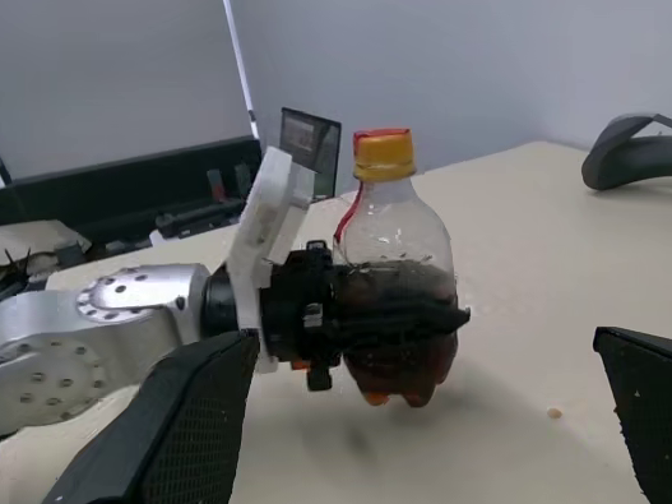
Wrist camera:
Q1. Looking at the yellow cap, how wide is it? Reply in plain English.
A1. 30 mm, roughly.

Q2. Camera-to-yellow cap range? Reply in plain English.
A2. Depth: 255 mm.

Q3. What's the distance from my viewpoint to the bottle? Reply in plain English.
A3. It's 270 mm away.

